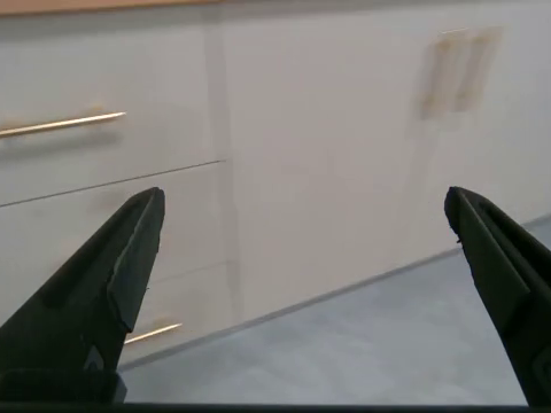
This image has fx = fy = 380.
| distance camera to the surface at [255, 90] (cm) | 50.9 |
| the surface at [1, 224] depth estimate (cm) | 47.9 |
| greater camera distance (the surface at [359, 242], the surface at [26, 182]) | surface at [359, 242] |
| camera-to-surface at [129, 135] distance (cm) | 47.7 |
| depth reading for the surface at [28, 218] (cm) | 48.9 |
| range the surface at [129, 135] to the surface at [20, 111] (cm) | 11.6 |
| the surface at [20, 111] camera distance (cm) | 40.9 |
